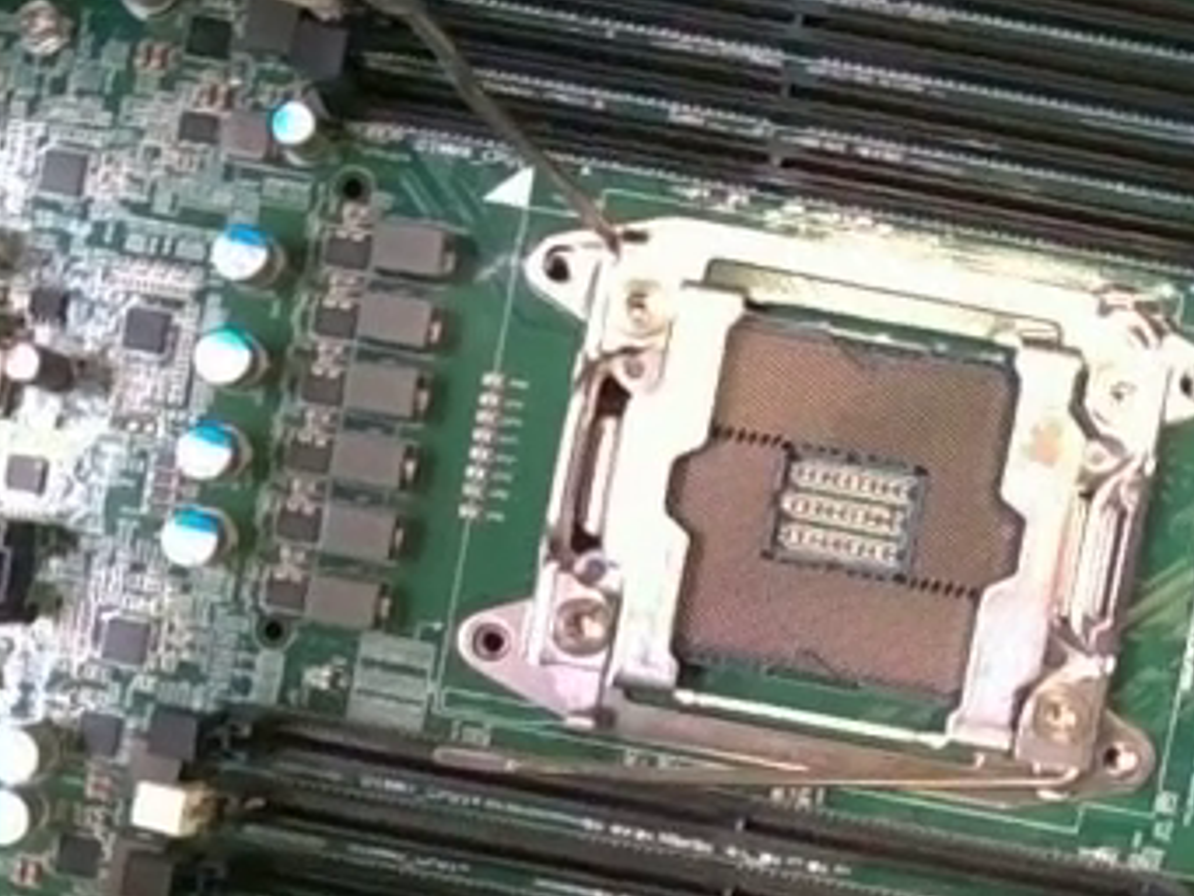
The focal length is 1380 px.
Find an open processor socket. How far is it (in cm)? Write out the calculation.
Location: (828, 502)
Edge pixels: (562, 461), (1134, 566)
Apparent span = √((1134 − 562)² + (566 − 461)²) = 582 px
Physical span ≈ 8.3 cm
Distance from the camera = focal length × physical span / apparent span = 1380 × 8.3 / 582 = 19.7 cm
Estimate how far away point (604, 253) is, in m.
0.199
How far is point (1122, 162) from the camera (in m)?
0.196
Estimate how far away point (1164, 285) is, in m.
0.201
